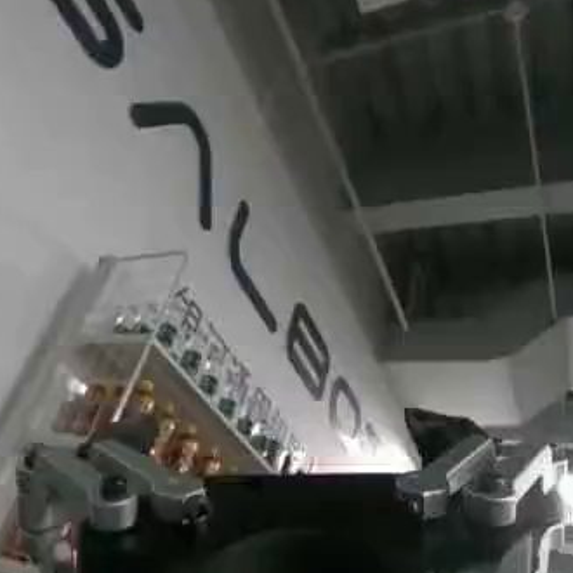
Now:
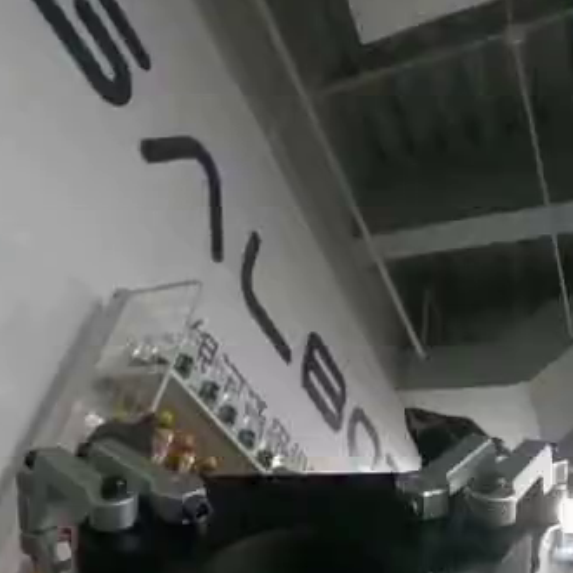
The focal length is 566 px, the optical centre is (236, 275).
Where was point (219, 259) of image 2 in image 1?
[207, 228]
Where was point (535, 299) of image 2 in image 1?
[521, 277]
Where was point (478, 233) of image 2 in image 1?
[468, 210]
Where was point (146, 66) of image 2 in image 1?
[139, 27]
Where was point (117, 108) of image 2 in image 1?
[107, 70]
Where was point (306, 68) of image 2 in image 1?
[304, 35]
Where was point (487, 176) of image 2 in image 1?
[480, 153]
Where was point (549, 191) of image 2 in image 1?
[541, 171]
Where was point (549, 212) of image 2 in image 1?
[541, 192]
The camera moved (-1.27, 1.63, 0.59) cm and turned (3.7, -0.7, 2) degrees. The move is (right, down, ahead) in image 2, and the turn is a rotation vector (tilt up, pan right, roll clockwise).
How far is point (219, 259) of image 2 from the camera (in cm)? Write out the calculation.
Same point in image 1: (207, 228)
Lens distortion: small
With the camera's turn undone = (207, 228) rotated by (-3.7, 0.7, -2) degrees = (213, 266)
Disparity in y = 266 - 259 = 7 px, too small to triangulate
Depth by eye ~ 123.9 cm
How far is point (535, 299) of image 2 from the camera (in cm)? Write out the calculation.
Same point in image 1: (521, 277)
Lens distortion: small
With the camera's turn undone = (521, 277) rotated by (-3.7, 0.7, -2) degrees = (531, 304)
Disparity in y = 304 - 299 = 5 px, too small to triangulate
Depth by eye ~ 201.3 cm
